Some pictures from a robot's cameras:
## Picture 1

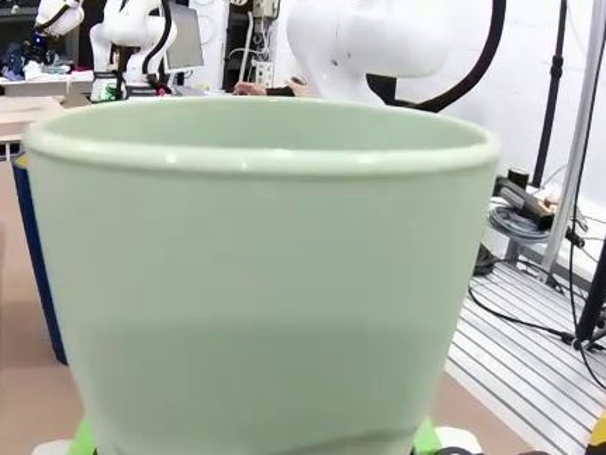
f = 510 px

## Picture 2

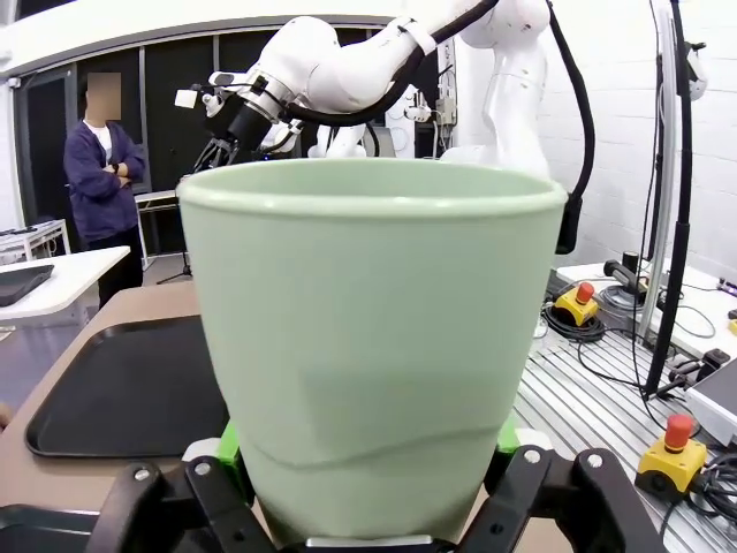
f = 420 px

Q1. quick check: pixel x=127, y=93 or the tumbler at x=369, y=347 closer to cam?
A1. The tumbler at x=369, y=347, by the look of it.

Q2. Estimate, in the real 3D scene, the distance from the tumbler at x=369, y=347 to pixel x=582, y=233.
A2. 341 centimeters or so.

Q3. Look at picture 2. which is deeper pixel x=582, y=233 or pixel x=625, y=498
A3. Pixel x=582, y=233 is further.

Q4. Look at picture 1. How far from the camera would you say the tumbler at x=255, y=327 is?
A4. Looks like 6 centimeters.

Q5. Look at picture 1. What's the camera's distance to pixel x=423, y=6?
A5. I'd estimate 61 centimeters.

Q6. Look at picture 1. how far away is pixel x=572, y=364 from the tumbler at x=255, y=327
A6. ~66 centimeters

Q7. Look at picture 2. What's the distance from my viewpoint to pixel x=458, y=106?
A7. Its depth is about 449 centimeters.

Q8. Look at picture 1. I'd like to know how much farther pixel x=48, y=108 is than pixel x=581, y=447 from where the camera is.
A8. Pixel x=48, y=108 sits 136 centimeters further back.

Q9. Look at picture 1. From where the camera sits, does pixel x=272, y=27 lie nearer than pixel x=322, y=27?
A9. No

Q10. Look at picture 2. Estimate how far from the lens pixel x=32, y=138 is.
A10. Approximately 352 centimeters.

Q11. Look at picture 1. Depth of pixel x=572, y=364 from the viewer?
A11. Pixel x=572, y=364 sits about 59 centimeters away.

